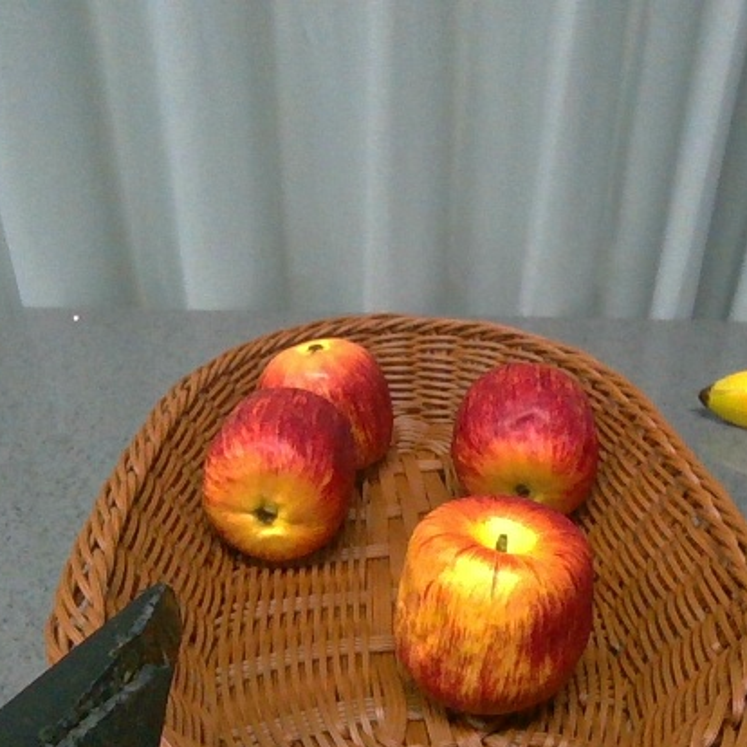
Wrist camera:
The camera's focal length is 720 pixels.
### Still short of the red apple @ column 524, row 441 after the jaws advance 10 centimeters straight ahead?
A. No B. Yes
B

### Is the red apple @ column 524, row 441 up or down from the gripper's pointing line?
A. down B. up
A

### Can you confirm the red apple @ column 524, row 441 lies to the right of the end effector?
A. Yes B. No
A

